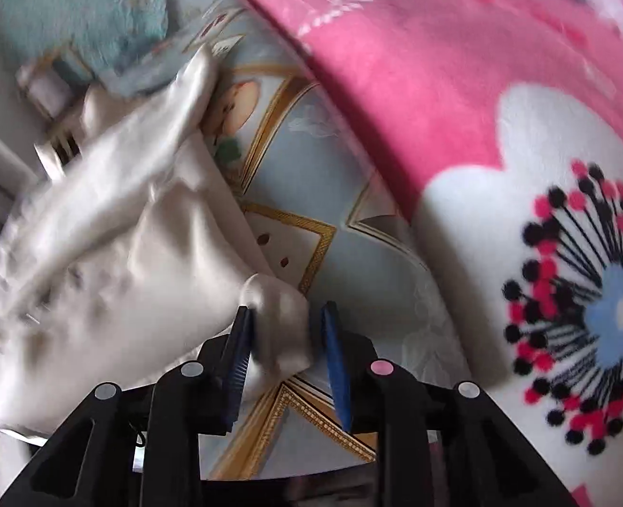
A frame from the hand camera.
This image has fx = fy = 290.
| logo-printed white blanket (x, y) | not in frame |
| the point at <507, 164> → the pink flower blanket near <456, 84> length | 6.1 centimetres |
| the point at <402, 151> distance from lens | 16.8 centimetres |
| distance camera to the point at <43, 220> | 26.2 centimetres |
